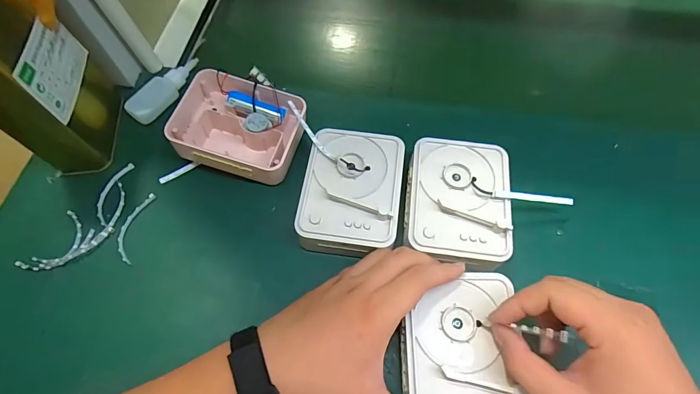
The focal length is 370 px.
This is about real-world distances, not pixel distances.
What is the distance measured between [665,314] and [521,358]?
0.620 ft

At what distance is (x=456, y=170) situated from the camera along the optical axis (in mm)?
378

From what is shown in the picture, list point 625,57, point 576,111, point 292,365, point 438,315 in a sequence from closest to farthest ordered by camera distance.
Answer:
point 292,365 < point 438,315 < point 625,57 < point 576,111

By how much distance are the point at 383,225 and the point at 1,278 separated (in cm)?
44.8

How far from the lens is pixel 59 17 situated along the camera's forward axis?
0.36 m

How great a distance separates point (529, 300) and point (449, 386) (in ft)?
0.32

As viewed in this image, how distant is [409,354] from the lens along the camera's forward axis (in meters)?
0.31

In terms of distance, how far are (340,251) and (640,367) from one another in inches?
9.42

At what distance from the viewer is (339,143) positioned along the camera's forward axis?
0.39 metres

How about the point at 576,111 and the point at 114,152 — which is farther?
the point at 576,111

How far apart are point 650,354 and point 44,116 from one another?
51.8 centimetres

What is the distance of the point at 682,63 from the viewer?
0.68 metres

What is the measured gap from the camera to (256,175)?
0.40m

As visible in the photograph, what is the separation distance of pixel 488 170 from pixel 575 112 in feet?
2.04

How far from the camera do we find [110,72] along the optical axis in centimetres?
44.1

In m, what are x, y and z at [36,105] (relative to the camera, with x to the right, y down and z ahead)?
(-0.289, -0.084, 0.345)

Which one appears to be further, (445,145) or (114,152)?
(114,152)

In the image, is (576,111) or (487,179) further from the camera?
(576,111)

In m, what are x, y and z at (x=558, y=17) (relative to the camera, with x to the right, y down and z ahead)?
(0.445, -0.383, 0.800)

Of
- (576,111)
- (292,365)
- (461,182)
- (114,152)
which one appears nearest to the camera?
(292,365)

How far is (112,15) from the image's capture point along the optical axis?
399 mm

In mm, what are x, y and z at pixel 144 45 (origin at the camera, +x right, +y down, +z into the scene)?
(-246, -182, 449)

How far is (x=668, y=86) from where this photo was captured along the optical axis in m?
0.71
